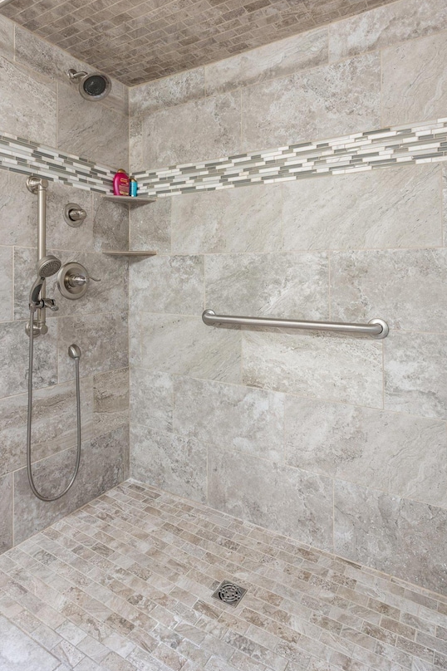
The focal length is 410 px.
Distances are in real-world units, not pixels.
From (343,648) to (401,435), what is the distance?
0.69 m

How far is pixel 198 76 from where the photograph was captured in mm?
1905

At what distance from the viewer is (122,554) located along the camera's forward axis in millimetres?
1686

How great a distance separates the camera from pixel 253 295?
1.82m

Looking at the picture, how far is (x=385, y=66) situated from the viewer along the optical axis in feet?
4.86

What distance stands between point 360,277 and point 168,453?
1.29 m

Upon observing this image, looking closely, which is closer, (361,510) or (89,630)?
(89,630)

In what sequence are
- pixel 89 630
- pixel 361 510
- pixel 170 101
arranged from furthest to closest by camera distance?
pixel 170 101 → pixel 361 510 → pixel 89 630

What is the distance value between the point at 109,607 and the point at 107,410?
914 mm

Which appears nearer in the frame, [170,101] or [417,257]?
[417,257]

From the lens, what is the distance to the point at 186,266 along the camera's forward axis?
2.00 m

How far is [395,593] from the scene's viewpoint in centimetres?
151

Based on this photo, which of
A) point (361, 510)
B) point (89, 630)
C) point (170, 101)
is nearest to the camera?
point (89, 630)

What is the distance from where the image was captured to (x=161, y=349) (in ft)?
6.96

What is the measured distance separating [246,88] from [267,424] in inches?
58.1

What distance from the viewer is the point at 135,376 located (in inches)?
87.7

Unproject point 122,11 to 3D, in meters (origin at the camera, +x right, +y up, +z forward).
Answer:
(-0.38, 1.22, 1.51)

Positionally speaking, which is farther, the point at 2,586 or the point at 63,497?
the point at 63,497

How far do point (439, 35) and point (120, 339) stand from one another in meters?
1.84

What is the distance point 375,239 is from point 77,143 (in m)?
1.39

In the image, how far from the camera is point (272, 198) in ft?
5.70

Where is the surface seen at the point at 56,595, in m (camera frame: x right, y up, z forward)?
(-0.58, -0.90, 1.47)

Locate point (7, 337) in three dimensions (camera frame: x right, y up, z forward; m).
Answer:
(-0.86, -0.01, 1.64)
